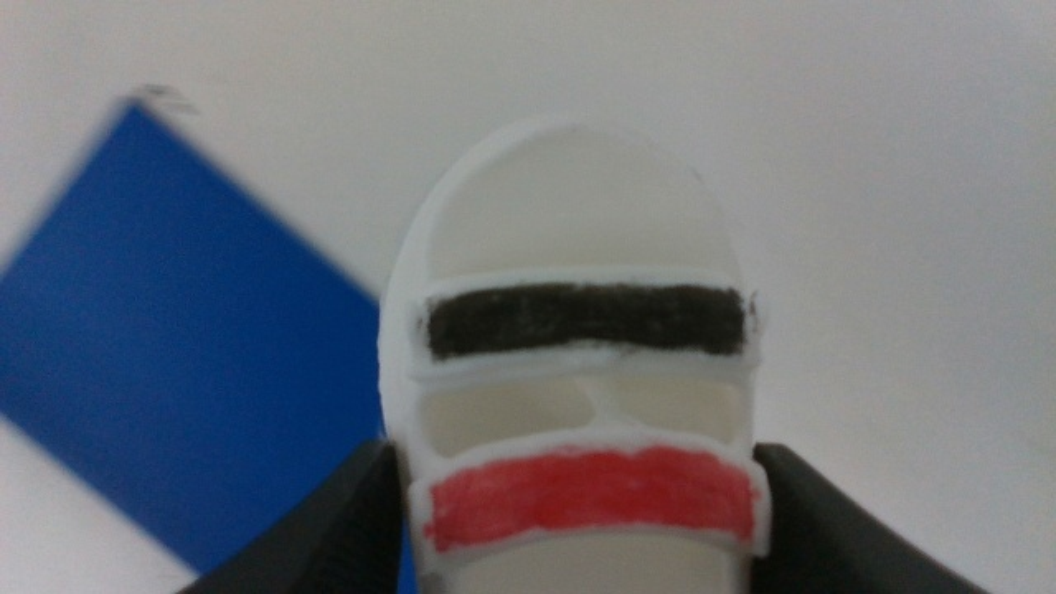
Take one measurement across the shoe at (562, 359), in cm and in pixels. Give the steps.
True size ~ 11.0 cm
Endpoints: (380, 359), (758, 359)
Size in the image = 758 - 380 = 378 px
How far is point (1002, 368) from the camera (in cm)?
21.8
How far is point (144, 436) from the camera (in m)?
0.223
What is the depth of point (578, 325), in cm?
9.3
